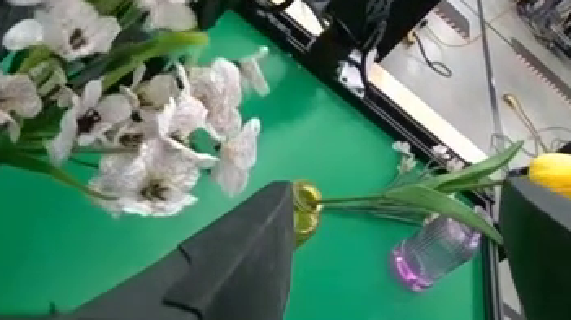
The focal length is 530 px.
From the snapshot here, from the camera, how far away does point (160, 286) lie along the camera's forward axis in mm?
66

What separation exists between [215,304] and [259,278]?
0.054 feet

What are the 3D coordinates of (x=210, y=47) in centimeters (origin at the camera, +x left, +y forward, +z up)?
(10.1, 72.6, 15.5)

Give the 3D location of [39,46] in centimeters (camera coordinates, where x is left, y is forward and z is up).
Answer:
(9.2, 20.6, 4.4)

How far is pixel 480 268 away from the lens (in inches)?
30.54

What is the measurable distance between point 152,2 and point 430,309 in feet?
1.86

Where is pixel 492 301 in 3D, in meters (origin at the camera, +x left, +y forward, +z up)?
(-0.291, 0.725, -0.198)

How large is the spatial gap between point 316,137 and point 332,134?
0.04 m

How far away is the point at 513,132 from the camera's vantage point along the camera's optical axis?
3815 millimetres

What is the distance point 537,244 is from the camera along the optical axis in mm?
86

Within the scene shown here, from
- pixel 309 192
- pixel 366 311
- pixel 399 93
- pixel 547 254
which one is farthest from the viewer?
pixel 399 93

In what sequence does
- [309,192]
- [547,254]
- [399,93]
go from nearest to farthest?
1. [547,254]
2. [309,192]
3. [399,93]

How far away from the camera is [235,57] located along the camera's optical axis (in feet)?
2.44

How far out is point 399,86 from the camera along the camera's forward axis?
38.51 inches

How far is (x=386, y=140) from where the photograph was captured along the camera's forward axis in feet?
2.78

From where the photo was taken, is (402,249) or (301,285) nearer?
(301,285)

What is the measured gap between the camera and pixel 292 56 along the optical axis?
0.84 metres

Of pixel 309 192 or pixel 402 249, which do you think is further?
pixel 402 249

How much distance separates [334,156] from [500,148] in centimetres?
310.0

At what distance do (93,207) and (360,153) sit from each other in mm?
415

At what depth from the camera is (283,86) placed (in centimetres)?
77.1

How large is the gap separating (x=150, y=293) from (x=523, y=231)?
0.208ft
